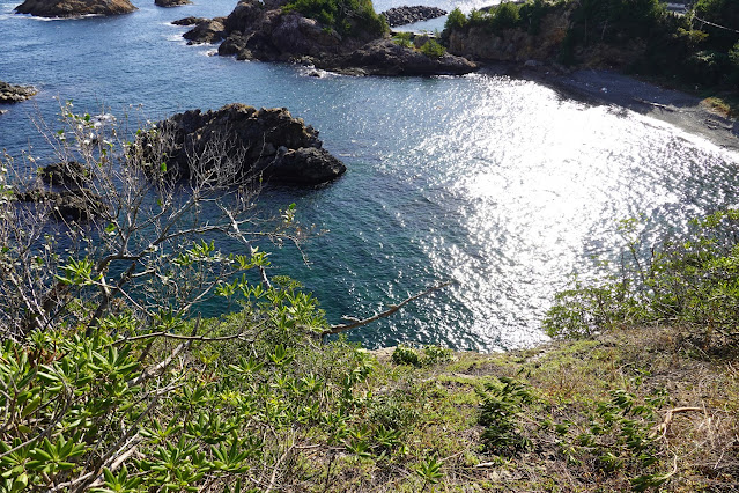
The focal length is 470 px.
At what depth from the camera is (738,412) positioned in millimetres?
8539

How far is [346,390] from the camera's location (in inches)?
352

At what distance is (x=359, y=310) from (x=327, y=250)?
652 centimetres

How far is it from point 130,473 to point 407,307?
2279cm

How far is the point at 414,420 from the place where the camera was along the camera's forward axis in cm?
1095

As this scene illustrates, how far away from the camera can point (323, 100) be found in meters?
60.5

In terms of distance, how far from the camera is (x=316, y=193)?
4044cm

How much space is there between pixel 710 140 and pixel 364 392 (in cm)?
4946

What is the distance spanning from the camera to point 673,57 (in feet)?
202

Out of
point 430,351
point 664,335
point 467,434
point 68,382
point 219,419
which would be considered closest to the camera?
point 68,382

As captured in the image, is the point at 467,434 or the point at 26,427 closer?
the point at 26,427

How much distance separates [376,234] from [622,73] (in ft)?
170

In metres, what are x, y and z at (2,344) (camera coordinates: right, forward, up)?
(-5.57, 7.15, -1.49)

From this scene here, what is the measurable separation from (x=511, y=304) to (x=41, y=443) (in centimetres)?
2672

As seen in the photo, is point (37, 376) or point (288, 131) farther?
point (288, 131)

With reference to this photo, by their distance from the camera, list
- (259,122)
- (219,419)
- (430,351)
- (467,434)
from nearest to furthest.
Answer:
(219,419) < (467,434) < (430,351) < (259,122)

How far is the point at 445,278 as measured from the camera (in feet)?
100

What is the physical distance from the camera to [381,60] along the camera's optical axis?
245 feet

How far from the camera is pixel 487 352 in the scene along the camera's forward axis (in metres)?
25.0

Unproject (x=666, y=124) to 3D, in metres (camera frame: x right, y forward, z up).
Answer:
(32.07, 50.78, 13.17)

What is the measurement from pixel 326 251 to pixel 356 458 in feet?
77.4

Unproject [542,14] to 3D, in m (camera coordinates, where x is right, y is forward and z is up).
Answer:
(27.46, 74.50, 36.71)

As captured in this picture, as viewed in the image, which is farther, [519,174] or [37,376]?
[519,174]
